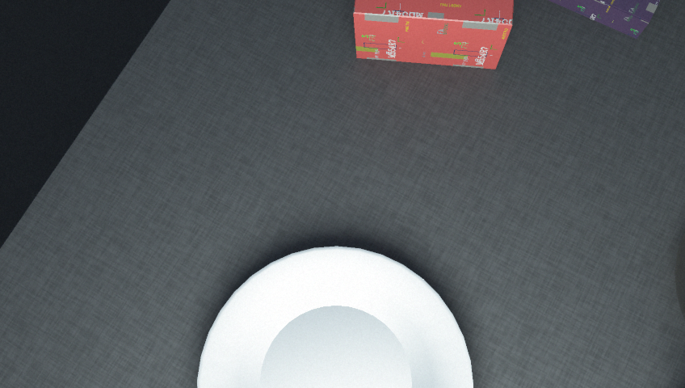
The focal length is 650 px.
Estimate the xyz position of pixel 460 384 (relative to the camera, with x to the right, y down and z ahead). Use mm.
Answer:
(90, 145, 497)

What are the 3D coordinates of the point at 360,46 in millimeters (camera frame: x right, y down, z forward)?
(16, -129, 571)

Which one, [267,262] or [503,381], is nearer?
[503,381]

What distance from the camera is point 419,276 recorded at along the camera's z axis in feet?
1.693

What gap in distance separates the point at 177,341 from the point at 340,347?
135 millimetres

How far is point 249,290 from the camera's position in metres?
0.523

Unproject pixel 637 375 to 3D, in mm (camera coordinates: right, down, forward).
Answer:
(232, 142, 511)

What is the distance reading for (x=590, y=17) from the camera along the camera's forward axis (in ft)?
1.932

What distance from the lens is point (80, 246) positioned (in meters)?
0.563

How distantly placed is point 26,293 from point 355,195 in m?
0.293

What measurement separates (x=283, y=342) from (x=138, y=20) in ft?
3.639

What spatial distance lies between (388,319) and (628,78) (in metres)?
0.300

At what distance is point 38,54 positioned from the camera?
142.5 cm

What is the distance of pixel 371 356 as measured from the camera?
52.2 centimetres

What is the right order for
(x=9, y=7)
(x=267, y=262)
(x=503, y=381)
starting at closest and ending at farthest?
1. (x=503, y=381)
2. (x=267, y=262)
3. (x=9, y=7)

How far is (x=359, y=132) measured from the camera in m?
0.576

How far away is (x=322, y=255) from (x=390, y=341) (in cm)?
8.8

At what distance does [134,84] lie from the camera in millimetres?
600

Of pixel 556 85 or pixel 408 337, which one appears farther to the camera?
pixel 556 85

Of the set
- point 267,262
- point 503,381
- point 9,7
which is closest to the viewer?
point 503,381

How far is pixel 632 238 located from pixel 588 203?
4.5 centimetres

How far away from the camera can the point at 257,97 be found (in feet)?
1.935
